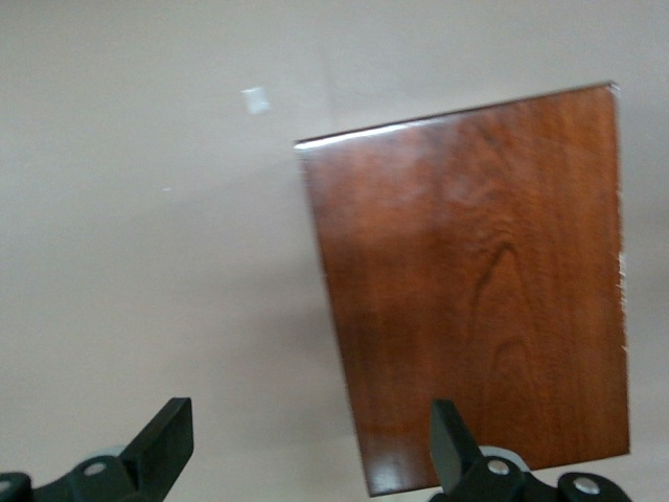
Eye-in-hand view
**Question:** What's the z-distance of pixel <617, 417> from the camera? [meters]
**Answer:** 0.377m

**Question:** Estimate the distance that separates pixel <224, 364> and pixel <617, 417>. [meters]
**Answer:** 0.478m

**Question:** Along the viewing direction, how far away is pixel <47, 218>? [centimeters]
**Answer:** 54.4cm

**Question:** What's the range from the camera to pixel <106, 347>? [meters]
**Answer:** 0.584m

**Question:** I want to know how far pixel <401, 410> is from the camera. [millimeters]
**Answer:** 374mm

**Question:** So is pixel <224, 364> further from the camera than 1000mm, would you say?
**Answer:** No

